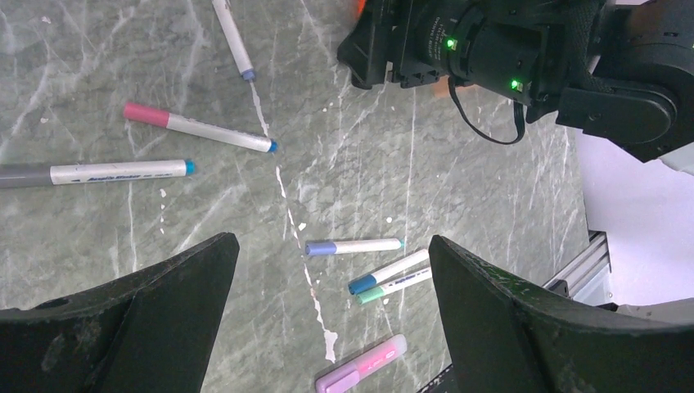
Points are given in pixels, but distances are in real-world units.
- Let me check the distance from the point at (213, 371) to the point at (310, 125). Reply in plain English.
- The actual distance between the point at (213, 371) and the point at (310, 125) is close to 9.6 inches.
- Determine the distance from the point at (400, 179) to the point at (583, 362). Reply in plain English.
- A straight line from the point at (400, 179) to the point at (583, 362) would be 14.7 inches long.
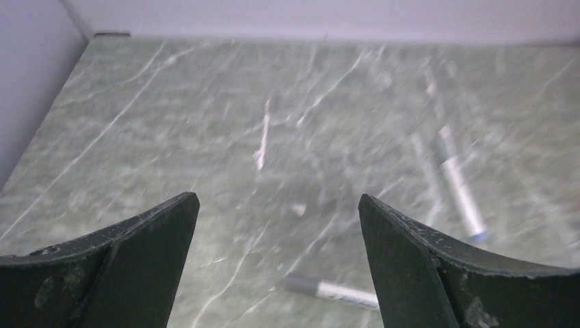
- Let me check the distance from the point at (158, 186) to the point at (524, 175). Reply in plain English.
- The actual distance between the point at (158, 186) and the point at (524, 175) is close to 16.2 inches.
- Determine the distance from the point at (336, 162) to the point at (352, 151). Reply in plain English.
- A straight line from the point at (336, 162) to the point at (352, 151) would be 1.0 inches long.
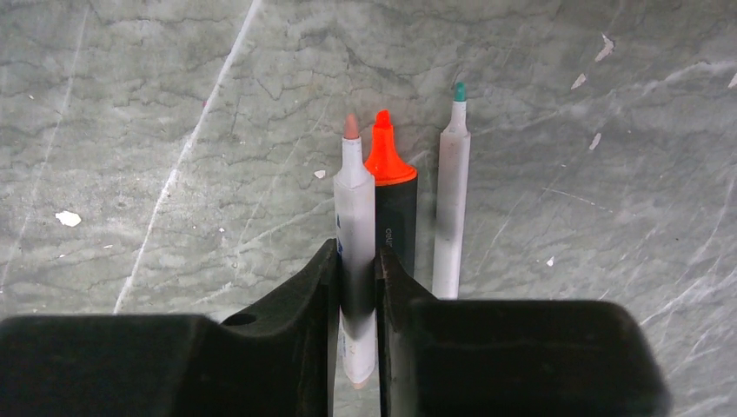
- Let me check the distance from the point at (330, 94) to the point at (582, 268). Reply in plain English.
- The actual distance between the point at (330, 94) and the point at (582, 268) is close to 6.6 inches.
- Determine the distance from the point at (56, 308) to the point at (411, 226). Reply in plain English.
- A straight line from the point at (56, 308) to the point at (411, 226) would be 6.1 inches long.
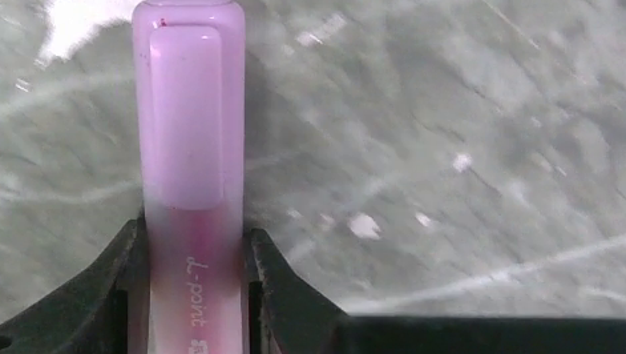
- Let me check the distance from the point at (521, 56) to the point at (504, 196). Reply in plain English.
- The actual distance between the point at (521, 56) and the point at (504, 196) is close to 1.4 inches.
- Determine the distance from the point at (21, 75) to the point at (402, 68). Reply in plain English.
- A straight line from the point at (21, 75) to the point at (402, 68) would be 3.5 inches long.
